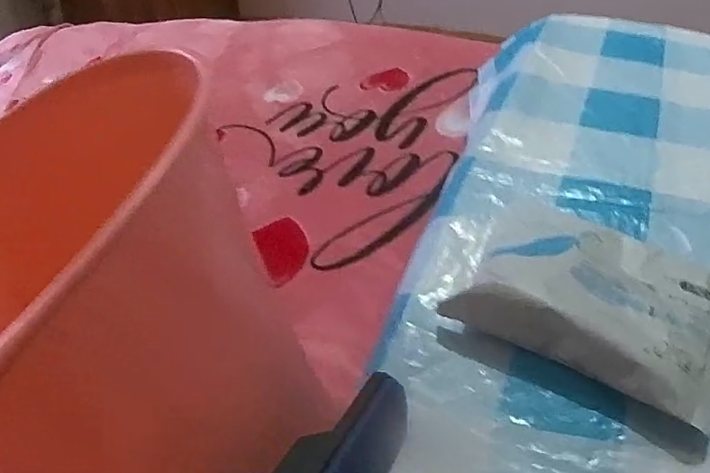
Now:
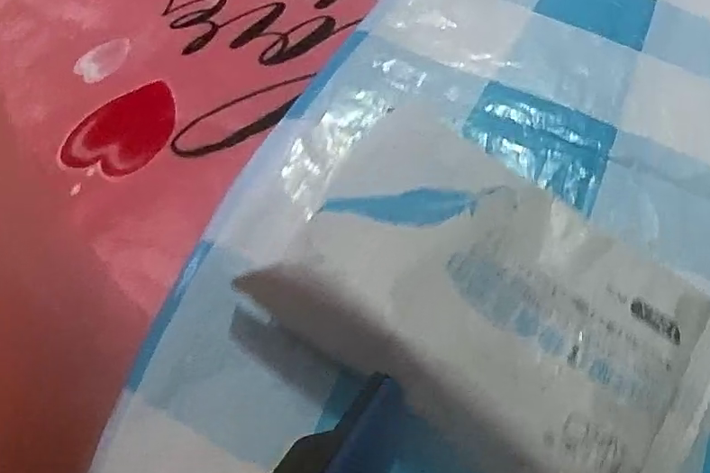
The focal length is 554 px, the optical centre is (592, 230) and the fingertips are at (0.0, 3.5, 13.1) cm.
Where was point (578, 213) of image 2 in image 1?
[638, 241]
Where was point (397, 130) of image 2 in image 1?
[517, 211]
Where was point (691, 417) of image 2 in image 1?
out of view
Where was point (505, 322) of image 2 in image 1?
[610, 299]
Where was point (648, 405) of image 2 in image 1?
[701, 334]
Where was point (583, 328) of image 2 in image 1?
[654, 298]
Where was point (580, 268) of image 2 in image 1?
[646, 268]
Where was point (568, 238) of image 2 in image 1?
[635, 254]
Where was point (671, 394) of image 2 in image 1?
out of view
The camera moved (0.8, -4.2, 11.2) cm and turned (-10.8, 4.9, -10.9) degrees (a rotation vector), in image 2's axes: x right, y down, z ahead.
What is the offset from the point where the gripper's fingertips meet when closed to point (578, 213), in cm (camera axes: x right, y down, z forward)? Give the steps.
Match in image 1: (638, 241)
Lens distortion: small
With the camera's turn undone = (638, 241) rotated by (10.8, -4.9, 10.9) degrees = (598, 141)
Parallax in y = 141 - 213 = -72 px
Pixels from centre = 141 - 230 = -89 px
Depth = (focal length · move down - pixels from centre · move ahead) / parallax = (554 · (-4.2) - (-89) · 11.2) / (-72) = (-2326.8 - (-996.8)) / (-72) = -1330 / (-72) = 18.5 cm
Right of the camera = (x - centre x) · depth / focal length = (578 - 592) · 18.5 / 554 = -0.5 cm
Down from the camera = (y - centre y) · depth / focal length = (213 - 230) · 18.5 / 554 = -0.6 cm
Offset = (right, down, depth) - fingertips = (-0.5, -0.6, 18.5) - (0.0, 3.5, 13.1) = (-0.5, -4.1, 5.4) cm
Would closing now pinch that exact spot? no
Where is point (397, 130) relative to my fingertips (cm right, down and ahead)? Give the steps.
Match in image 1: (517, 211)
Lens distortion: too large to triangulate
Depth ≈ 17.2 cm
Right of the camera ≈ -6.4 cm
Down from the camera ≈ -3.3 cm
Offset = (right, down, depth) - fingertips = (-6.4, -3.3, 17.2) - (0.0, 3.5, 13.1) = (-6.4, -6.8, 4.1) cm
Would closing now pinch that exact spot? no
